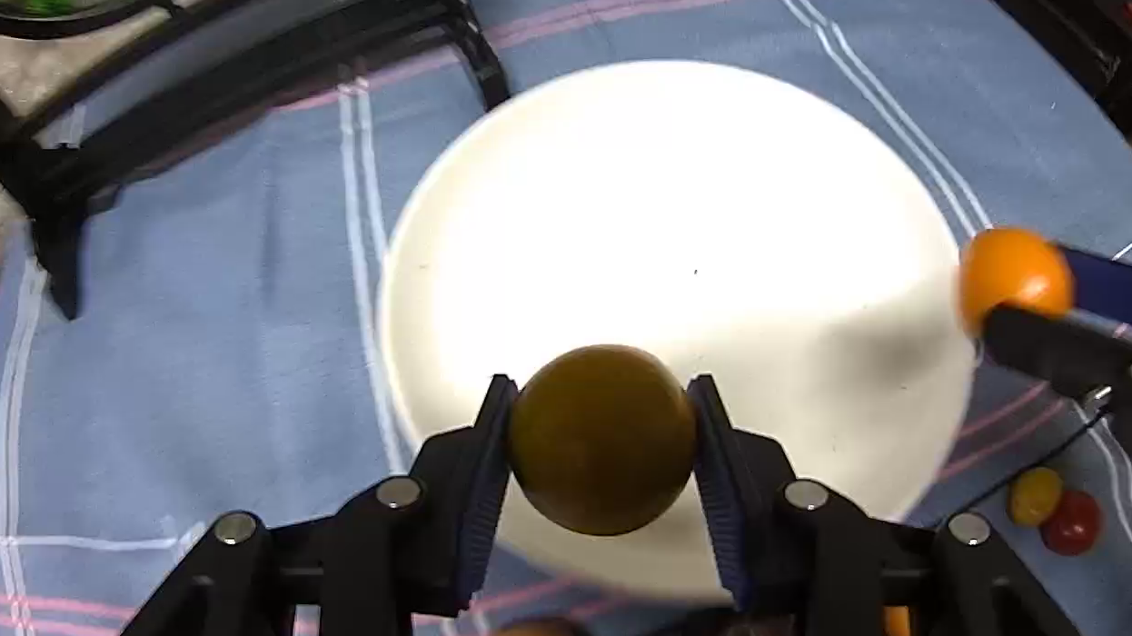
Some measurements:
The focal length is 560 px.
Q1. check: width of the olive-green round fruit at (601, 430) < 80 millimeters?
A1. yes

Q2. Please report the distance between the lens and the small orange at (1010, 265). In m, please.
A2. about 0.118 meters

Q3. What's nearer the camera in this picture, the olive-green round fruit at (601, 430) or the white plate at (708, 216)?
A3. the olive-green round fruit

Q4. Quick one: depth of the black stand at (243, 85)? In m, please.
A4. about 0.297 meters

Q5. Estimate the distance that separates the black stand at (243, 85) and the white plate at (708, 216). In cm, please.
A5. about 29.7 centimeters

